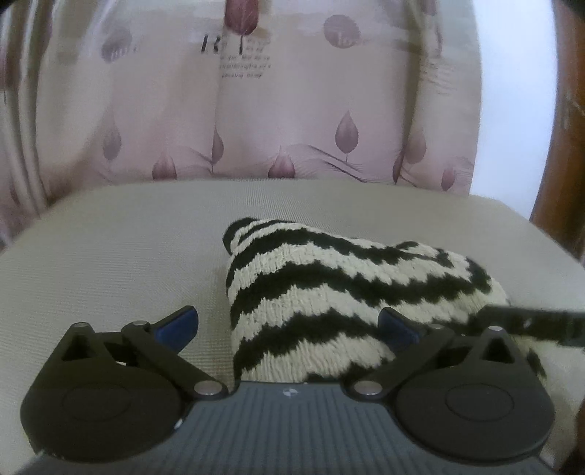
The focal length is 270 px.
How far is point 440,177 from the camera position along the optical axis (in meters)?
0.618

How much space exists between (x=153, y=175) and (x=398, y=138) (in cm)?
56.2

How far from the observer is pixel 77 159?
463 millimetres

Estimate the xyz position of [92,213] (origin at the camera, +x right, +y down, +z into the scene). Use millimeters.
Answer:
(-345, -57, 393)

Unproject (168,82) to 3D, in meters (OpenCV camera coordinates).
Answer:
(-0.243, -0.331, 0.446)

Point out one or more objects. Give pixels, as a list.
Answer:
- black-and-cream zigzag knitted garment [329,292]

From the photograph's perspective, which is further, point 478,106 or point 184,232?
point 478,106

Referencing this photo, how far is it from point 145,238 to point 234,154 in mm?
276

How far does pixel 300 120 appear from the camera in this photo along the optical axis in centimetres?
52.3

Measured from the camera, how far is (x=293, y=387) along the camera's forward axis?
62 mm

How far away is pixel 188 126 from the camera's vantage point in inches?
19.59

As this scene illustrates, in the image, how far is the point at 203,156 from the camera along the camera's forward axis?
1.748ft

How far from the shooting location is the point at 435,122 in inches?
20.56

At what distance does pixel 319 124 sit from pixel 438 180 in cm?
34.4

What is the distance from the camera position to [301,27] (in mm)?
415

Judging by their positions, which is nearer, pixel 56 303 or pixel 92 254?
pixel 56 303

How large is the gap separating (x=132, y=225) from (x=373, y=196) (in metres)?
0.426
